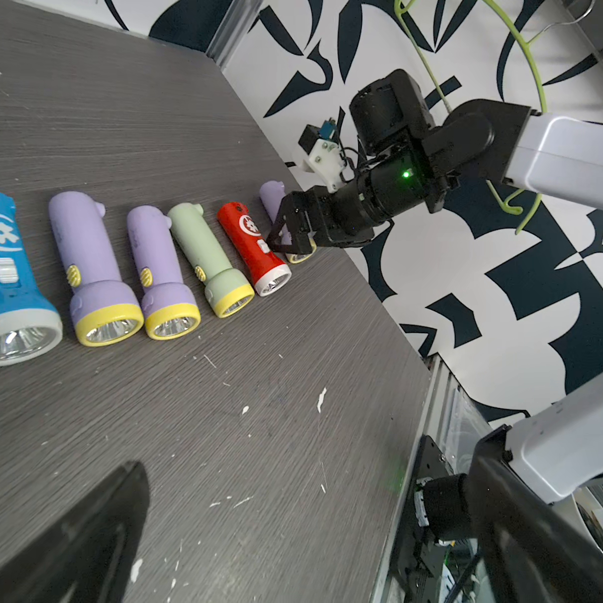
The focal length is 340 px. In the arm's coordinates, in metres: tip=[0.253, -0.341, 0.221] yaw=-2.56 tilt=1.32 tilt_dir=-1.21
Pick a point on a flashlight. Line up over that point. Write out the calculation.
Flashlight: pixel (13, 323)
Where the gripper would land: (88, 564)
Error right in the image ≈ -0.097 m
Error up in the image ≈ 0.097 m
Image right, in the arm's axes = (cos(yaw), sin(yaw)) = (cos(-2.56), sin(-2.56)) = (-0.836, -0.549)
Image up, in the arm's axes = (-sin(yaw), cos(yaw)) = (0.549, -0.836)
Move = error right · image right + error up · image up = -0.097 · (-0.836, -0.549) + 0.097 · (0.549, -0.836) = (0.134, -0.028) m
Goal = tip + move = (0.253, -0.341) + (0.134, -0.028) = (0.387, -0.369) m
Length of the move = √(0.134² + (-0.028)²) = 0.137 m
Lined up to begin with (within 0.02 m)? 0.137 ≥ 0.02, so no
